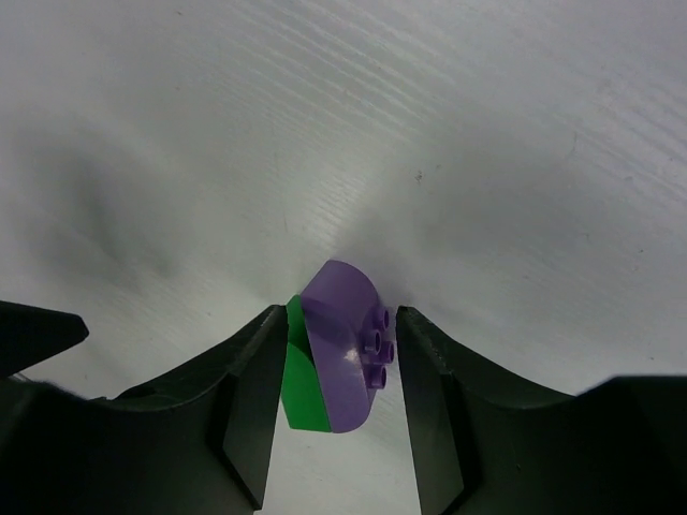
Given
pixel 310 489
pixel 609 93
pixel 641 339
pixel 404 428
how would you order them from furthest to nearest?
pixel 310 489
pixel 404 428
pixel 641 339
pixel 609 93

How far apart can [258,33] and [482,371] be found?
13.3cm

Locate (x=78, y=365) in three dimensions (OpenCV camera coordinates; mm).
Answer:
(-164, 69, 264)

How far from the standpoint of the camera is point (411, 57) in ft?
0.447

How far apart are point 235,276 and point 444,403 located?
0.138m

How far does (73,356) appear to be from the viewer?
10.31 inches

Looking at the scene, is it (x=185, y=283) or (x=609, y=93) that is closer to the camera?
(x=609, y=93)

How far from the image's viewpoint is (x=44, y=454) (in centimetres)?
3.8

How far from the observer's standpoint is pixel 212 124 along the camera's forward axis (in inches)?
6.62

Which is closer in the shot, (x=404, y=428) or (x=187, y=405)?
(x=187, y=405)

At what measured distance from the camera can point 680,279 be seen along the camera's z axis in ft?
0.451

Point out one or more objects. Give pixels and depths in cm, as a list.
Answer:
- purple brick (344, 348): 15.0 cm
- green brick (297, 396): 16.8 cm

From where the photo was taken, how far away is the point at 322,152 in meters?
0.159

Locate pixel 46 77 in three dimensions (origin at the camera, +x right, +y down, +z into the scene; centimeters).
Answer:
(-12.9, -7.8, 18.4)

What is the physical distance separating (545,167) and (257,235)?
114 millimetres

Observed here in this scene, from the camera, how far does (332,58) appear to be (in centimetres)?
14.4

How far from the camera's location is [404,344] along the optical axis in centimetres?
13.1

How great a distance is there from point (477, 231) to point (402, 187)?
1.23 inches
